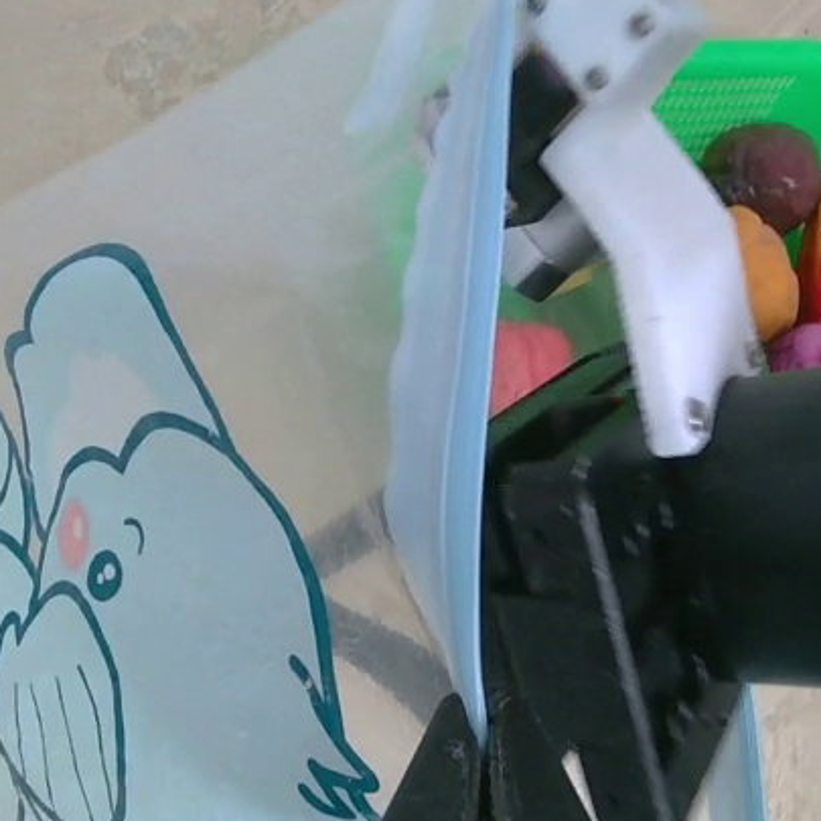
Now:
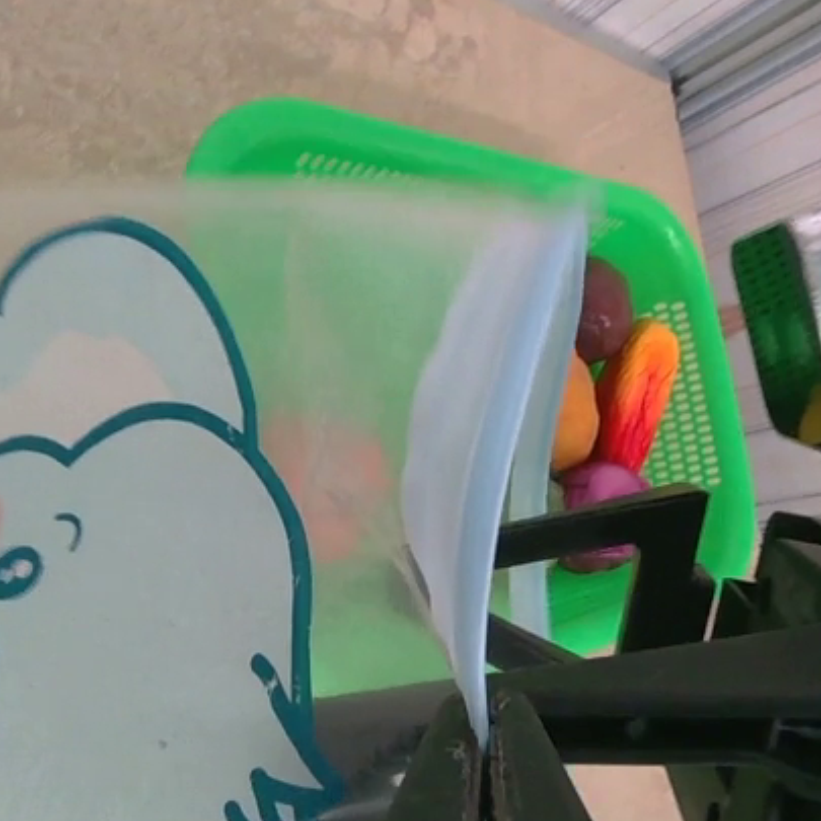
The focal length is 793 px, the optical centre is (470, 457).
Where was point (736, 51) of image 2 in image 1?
out of view
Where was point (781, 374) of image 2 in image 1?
moved
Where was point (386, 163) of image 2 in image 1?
hidden
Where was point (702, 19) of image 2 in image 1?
out of view
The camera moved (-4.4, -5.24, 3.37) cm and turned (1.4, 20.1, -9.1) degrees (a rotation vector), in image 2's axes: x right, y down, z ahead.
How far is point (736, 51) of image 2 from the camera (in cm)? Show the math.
In image 1: out of view, so can't triangulate
Depth ≈ 77.7 cm
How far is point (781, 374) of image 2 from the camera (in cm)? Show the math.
In image 1: it moved, so can't triangulate
Depth ≈ 14.0 cm
